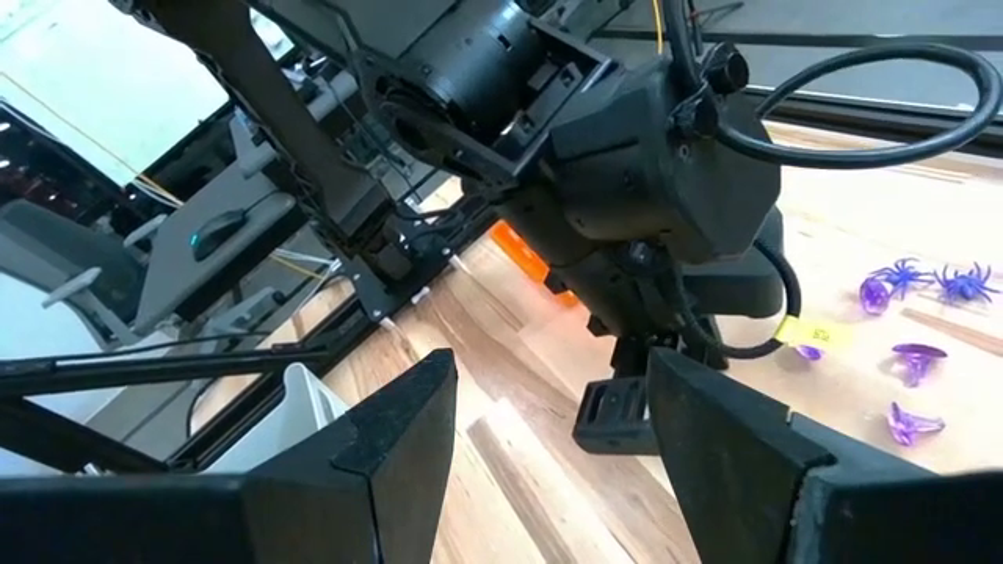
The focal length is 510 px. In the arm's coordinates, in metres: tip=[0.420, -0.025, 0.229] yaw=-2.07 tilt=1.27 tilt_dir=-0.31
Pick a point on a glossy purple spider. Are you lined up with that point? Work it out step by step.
Glossy purple spider: pixel (963, 287)
Going straight down, the gripper lands: below the image
Offset right in the image ~ 0.161 m
Offset up in the image ~ 0.156 m
Image right, in the arm's axes = (cos(yaw), sin(yaw)) = (cos(-2.07), sin(-2.07)) = (-0.479, -0.878)
Image up, in the arm's axes = (-sin(yaw), cos(yaw)) = (0.878, -0.479)
Move = offset right * image right + offset up * image up = 0.161 * (-0.479, -0.878) + 0.156 * (0.878, -0.479) = (0.060, -0.216) m
New position = tip + move = (0.420, -0.025) + (0.060, -0.216) = (0.480, -0.241) m
Length of the move = sqrt(0.060**2 + (-0.216)**2) = 0.224 m
Lined up (within 0.02 m)? 0.224 >= 0.02, so no
